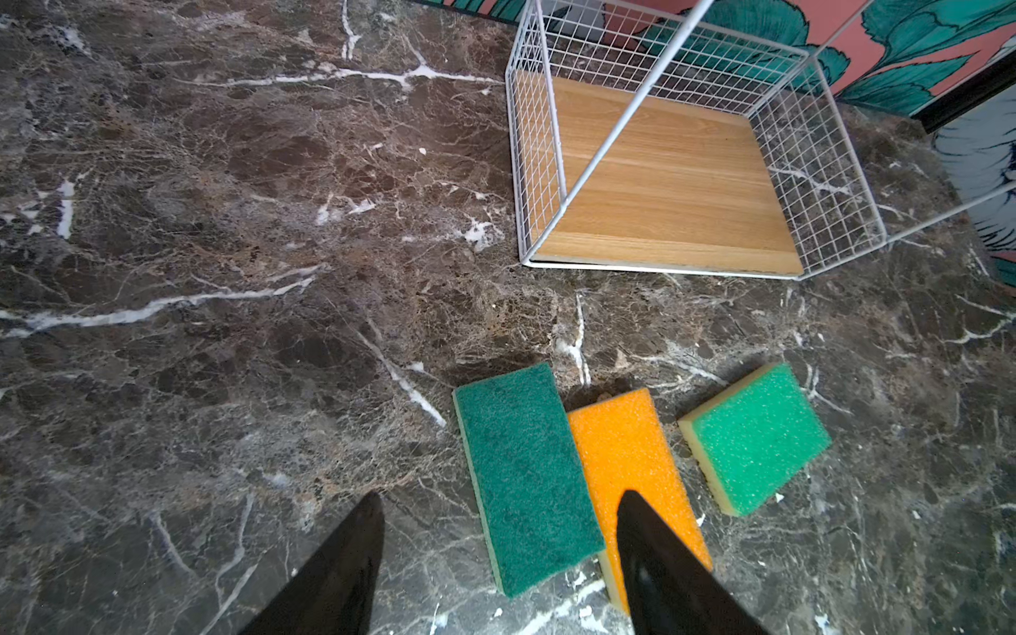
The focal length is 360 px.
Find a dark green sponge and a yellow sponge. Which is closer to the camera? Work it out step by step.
Dark green sponge: at (541, 527), depth ≈ 21.8 cm
Yellow sponge: at (626, 457), depth ≈ 24.6 cm
Depths: 21.8 < 24.6
Closer to the camera: dark green sponge
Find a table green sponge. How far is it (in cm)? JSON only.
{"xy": [753, 433], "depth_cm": 27.8}
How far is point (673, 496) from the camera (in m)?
0.247
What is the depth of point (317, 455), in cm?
22.0
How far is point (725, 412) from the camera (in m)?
0.277
